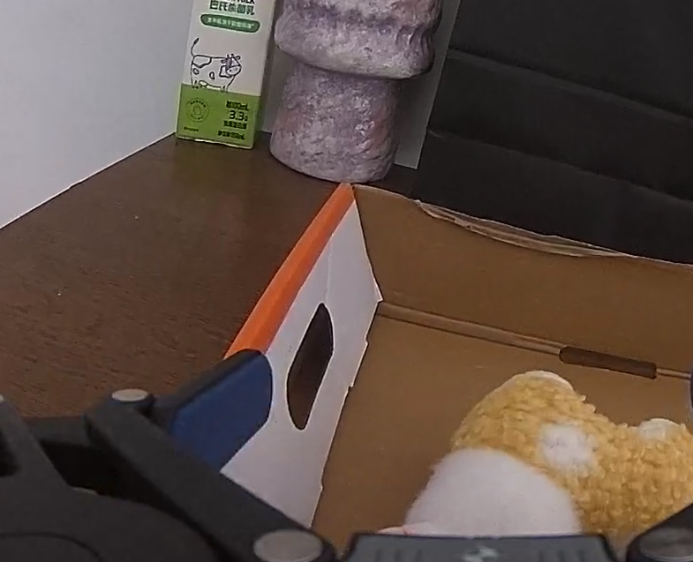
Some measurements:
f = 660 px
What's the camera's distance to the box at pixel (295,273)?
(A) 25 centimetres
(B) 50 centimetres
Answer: A
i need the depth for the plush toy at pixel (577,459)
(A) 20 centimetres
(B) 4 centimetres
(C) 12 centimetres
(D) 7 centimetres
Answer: A
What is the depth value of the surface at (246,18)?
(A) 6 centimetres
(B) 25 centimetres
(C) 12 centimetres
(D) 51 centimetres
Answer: D
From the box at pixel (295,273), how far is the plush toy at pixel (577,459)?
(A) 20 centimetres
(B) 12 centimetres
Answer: B
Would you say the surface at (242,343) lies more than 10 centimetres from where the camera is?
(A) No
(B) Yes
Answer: B
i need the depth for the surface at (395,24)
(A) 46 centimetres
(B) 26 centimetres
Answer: A
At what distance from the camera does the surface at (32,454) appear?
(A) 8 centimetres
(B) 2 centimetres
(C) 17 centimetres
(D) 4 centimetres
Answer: A
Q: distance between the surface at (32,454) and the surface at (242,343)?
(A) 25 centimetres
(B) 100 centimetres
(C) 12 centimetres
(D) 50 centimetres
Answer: C
